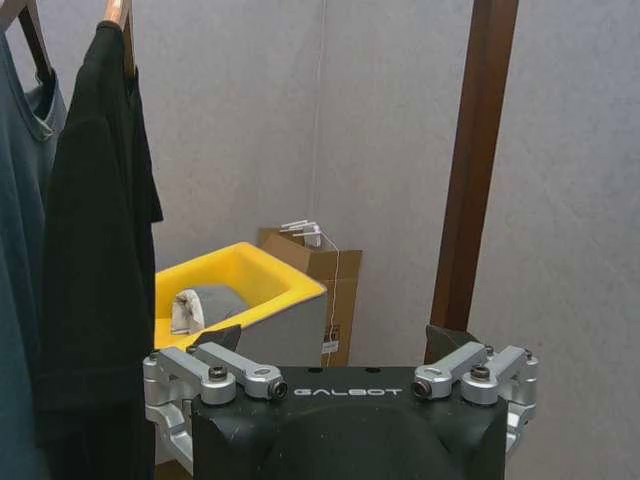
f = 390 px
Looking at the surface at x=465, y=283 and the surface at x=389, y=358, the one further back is the surface at x=389, y=358.
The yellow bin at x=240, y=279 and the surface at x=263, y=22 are 1.4 m apart.
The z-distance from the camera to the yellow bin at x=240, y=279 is 1.9 m.
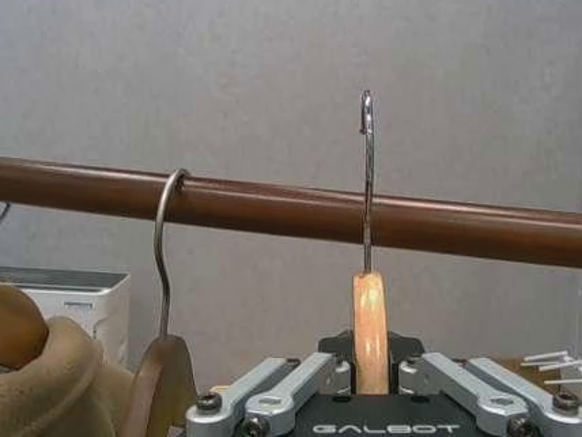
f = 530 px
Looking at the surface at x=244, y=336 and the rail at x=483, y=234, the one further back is the surface at x=244, y=336.
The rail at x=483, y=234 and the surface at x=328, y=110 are 1.2 m apart.
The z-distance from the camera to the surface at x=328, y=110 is 1.4 m.
